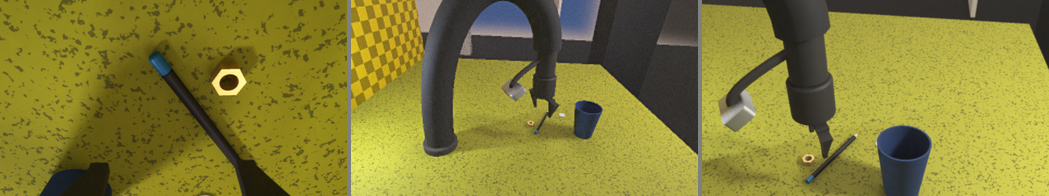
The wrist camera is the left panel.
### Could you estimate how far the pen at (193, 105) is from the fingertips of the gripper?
roughly 63 millimeters

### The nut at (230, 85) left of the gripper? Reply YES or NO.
NO

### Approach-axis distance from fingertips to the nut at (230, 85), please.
roughly 64 millimeters

